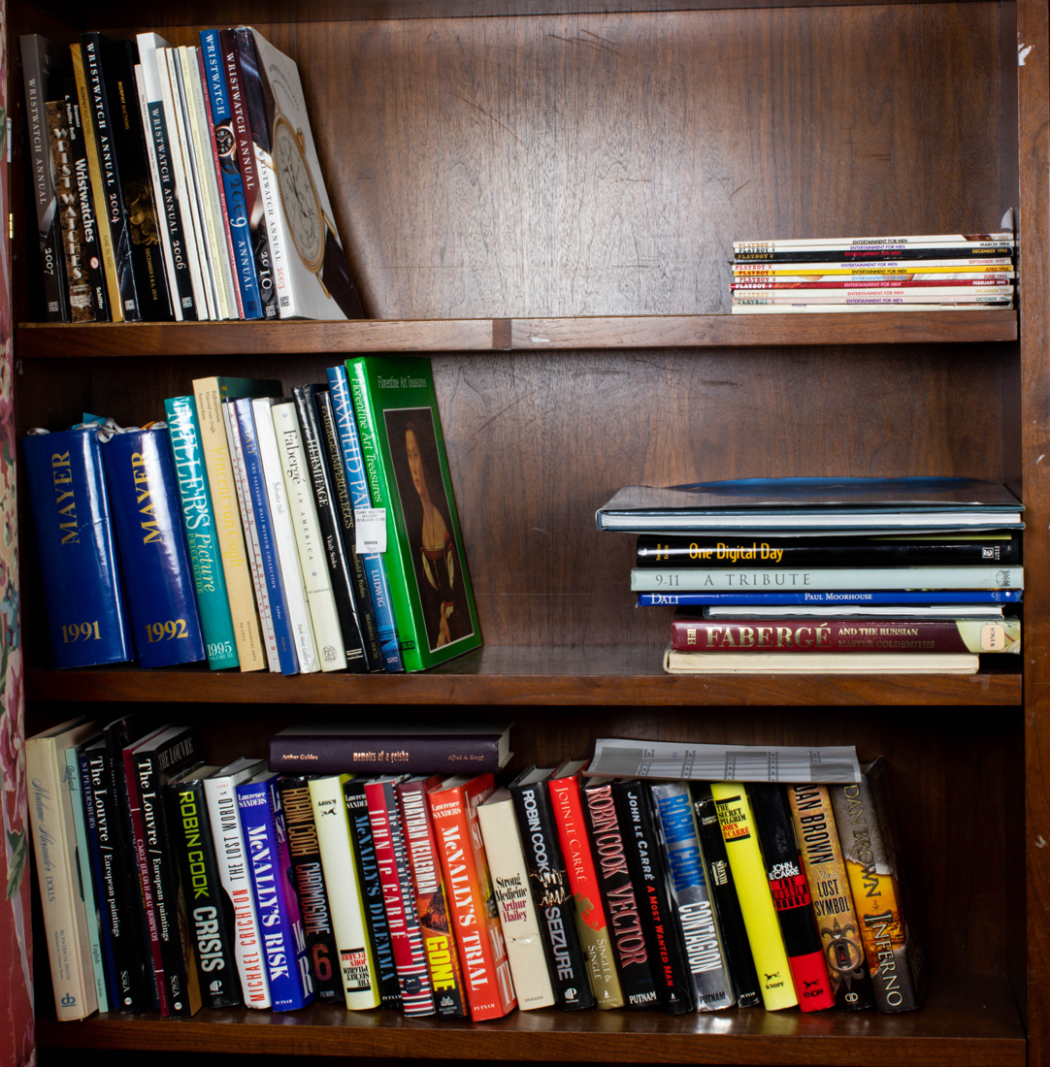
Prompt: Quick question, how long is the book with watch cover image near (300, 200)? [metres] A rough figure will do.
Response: 0.3

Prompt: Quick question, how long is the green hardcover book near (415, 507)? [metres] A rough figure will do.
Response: 0.3

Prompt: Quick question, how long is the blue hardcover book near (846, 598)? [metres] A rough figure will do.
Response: 0.4

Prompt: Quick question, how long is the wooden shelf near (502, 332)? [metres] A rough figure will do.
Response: 0.9

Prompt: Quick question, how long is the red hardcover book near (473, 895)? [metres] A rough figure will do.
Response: 0.2

